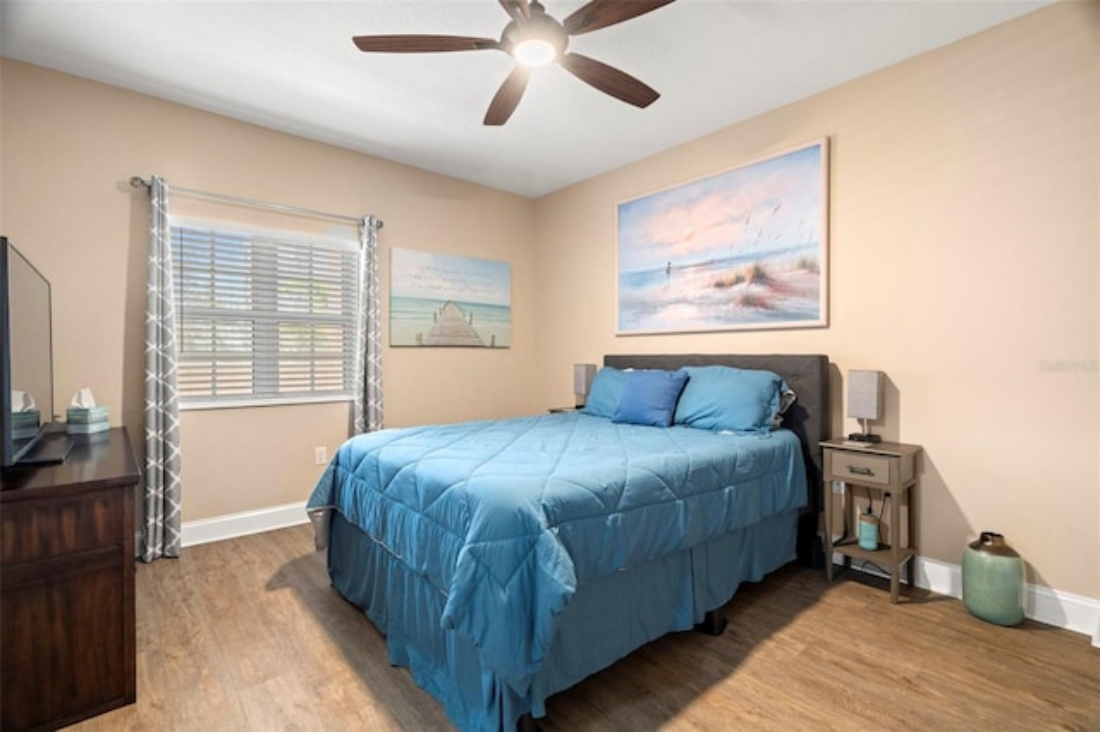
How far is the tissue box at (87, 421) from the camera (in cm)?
248.0
